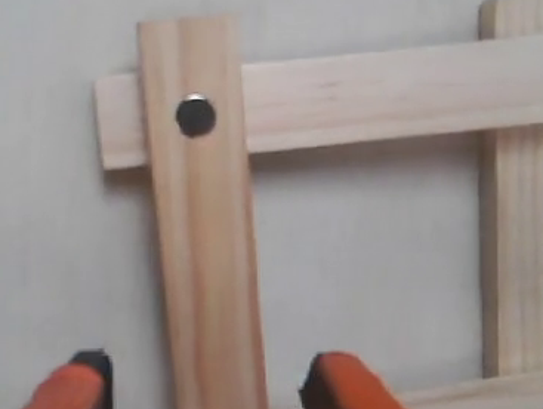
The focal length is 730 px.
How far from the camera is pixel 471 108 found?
147 mm

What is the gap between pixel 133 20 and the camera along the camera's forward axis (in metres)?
0.14

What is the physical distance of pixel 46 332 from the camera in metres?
0.14

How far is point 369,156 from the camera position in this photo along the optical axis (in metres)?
0.16

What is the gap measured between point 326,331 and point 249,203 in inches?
1.59

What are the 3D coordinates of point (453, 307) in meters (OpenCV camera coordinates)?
(0.041, 0.023, 0.169)

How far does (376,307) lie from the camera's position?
0.16 m

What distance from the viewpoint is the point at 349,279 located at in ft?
0.52

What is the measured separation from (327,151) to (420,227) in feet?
0.09

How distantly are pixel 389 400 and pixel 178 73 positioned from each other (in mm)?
66

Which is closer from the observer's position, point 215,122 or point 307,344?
point 215,122

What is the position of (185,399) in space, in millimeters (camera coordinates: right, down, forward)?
(-16, 37, 138)

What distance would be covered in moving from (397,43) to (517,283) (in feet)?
0.20

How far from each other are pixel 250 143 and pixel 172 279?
2.9 centimetres

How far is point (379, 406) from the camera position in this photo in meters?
0.10

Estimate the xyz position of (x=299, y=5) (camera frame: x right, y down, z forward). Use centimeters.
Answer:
(0.6, -4.0, 14.7)

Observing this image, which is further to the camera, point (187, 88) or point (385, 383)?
point (385, 383)

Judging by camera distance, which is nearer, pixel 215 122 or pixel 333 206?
pixel 215 122

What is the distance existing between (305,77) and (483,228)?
0.06 meters

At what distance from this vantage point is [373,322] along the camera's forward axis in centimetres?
16.3

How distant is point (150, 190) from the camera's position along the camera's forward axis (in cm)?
14.4
